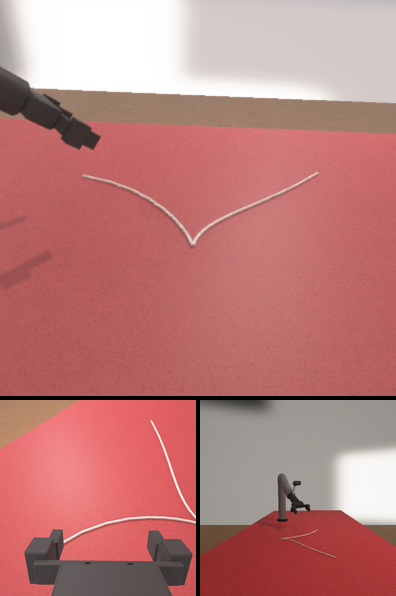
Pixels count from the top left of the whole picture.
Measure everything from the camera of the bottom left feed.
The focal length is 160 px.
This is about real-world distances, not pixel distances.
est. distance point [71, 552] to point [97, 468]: 8.6 inches
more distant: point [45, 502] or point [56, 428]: point [56, 428]
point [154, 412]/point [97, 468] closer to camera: point [97, 468]
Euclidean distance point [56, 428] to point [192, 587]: 21.4 inches
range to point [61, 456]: 17.6 inches
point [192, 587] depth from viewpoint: 10.2 inches
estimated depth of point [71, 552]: 11.8 inches
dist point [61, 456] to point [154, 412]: 14.3 inches
